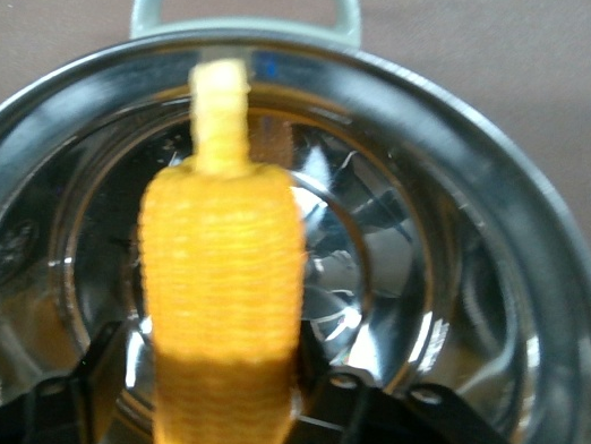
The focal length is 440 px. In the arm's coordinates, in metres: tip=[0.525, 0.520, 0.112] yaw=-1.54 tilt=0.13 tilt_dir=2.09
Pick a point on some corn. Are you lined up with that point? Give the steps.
Corn: pixel (221, 229)
Going straight down, the gripper lands at: (211, 336)
Error right in the picture ≈ 0.009 m
Error up in the picture ≈ 0.049 m
Picture right, in the arm's axes = (cos(yaw), sin(yaw)) = (cos(-1.54), sin(-1.54)) = (0.031, -1.000)
Picture up, in the arm's axes = (-sin(yaw), cos(yaw)) = (1.000, 0.031)
Move = error right × picture right + error up × picture up = 0.009 × (0.031, -1.000) + 0.049 × (1.000, 0.031) = (0.049, -0.007) m
New position = tip + move = (0.525, 0.520) + (0.049, -0.007) = (0.574, 0.513) m
Length of the move = √(0.049² + (-0.007)²) = 0.049 m
Lined up (within 0.02 m)? 0.049 ≥ 0.02, so no
